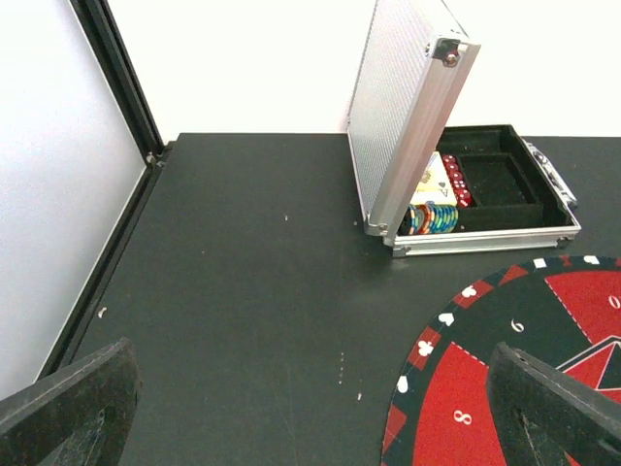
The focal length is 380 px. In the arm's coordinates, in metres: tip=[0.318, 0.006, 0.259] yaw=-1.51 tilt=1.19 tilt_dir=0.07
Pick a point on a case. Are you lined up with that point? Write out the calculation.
Case: at (419, 55)
Spot straight below the gripper: below the picture
Offset right in the picture ≈ 0.075 m
Offset up in the picture ≈ 0.249 m
Picture right, in the arm's axes = (cos(yaw), sin(yaw)) = (cos(-1.51), sin(-1.51)) = (0.061, -0.998)
Picture up, in the arm's axes = (-sin(yaw), cos(yaw)) = (0.998, 0.061)
Move = offset right * picture right + offset up * picture up = 0.075 * (0.061, -0.998) + 0.249 * (0.998, 0.061) = (0.253, -0.060) m
Goal = tip + move = (0.318, 0.006) + (0.253, -0.060) = (0.571, -0.054) m
Length of the move = sqrt(0.253^2 + (-0.060)^2) = 0.260 m
Lined up (within 0.02 m)? 0.260 >= 0.02, so no
